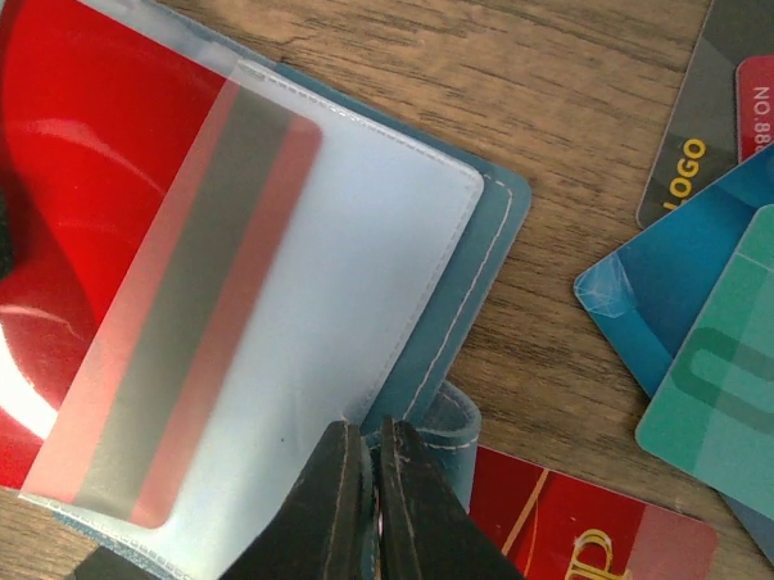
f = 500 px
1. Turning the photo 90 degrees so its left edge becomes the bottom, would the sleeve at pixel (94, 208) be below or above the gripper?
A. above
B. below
B
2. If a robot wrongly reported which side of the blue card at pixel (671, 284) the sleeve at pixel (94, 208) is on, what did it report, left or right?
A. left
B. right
B
